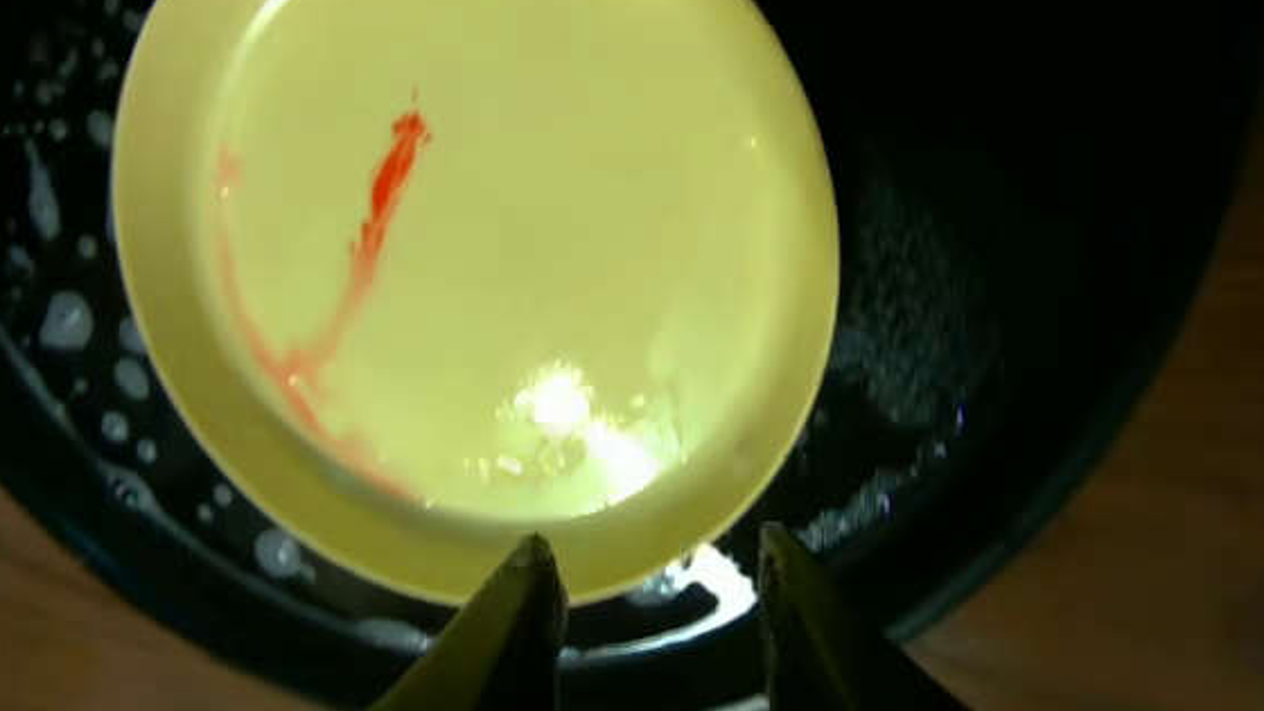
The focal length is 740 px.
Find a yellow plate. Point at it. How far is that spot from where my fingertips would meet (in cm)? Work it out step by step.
Where the fingertips would meet: pixel (635, 588), depth ≈ 9.5 cm
Yellow plate: pixel (475, 197), depth ≈ 18.3 cm
Ahead = object depth − fingertip depth = 18.3 − 9.5 = 8.8 cm
Right of the fingertips ≈ -4.0 cm
Down from the fingertips ≈ -6.5 cm
Straight-line distance = √(ahead² + right² + down²) = √(8.8² + (-4.0)² + (-6.5)²) = 11.6 cm
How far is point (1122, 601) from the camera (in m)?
0.183
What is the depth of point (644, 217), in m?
0.176
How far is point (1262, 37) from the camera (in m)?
0.144
